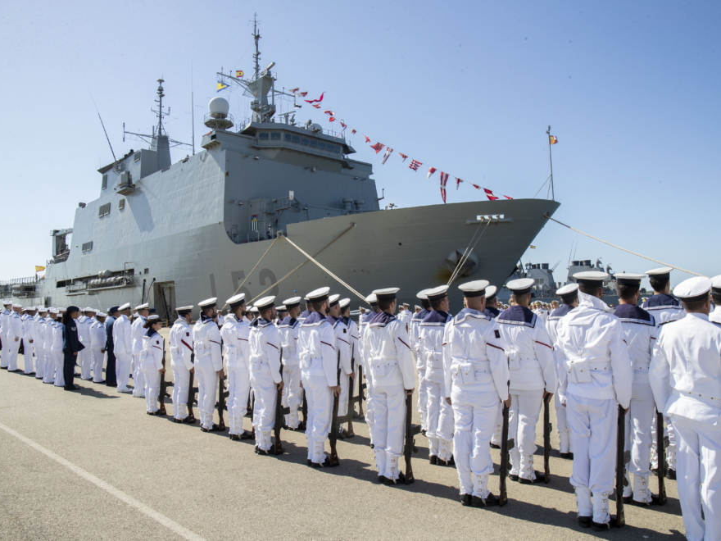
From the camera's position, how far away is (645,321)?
3.50 m

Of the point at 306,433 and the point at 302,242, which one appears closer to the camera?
the point at 306,433

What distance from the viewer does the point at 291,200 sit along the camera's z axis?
15443 millimetres

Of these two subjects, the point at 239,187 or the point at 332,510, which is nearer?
the point at 332,510

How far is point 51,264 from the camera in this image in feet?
96.7

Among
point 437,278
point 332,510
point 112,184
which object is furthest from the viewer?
point 112,184

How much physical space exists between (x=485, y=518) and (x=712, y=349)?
5.62 feet

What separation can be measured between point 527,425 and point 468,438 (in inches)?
29.1

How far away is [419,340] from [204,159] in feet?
47.1

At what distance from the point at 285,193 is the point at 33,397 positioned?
430 inches

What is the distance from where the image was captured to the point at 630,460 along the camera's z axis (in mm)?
3362

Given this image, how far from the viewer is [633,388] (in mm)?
3448

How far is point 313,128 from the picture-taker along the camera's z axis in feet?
61.2

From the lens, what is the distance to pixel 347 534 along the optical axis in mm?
2914

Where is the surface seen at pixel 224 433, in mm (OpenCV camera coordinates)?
(-1598, 1908, 5697)

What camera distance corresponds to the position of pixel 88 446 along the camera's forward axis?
4.98 m

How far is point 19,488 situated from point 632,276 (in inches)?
192

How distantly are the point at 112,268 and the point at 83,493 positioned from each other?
21416mm

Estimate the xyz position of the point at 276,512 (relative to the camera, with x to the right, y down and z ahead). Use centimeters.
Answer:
(-57, 163, 327)

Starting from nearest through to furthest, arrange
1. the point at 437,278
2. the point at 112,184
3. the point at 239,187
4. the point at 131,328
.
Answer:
the point at 131,328
the point at 437,278
the point at 239,187
the point at 112,184

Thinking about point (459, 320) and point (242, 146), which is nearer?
point (459, 320)

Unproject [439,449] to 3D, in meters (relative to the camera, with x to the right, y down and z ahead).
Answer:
(0.73, 1.65, 4.41)

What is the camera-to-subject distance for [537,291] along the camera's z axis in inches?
978
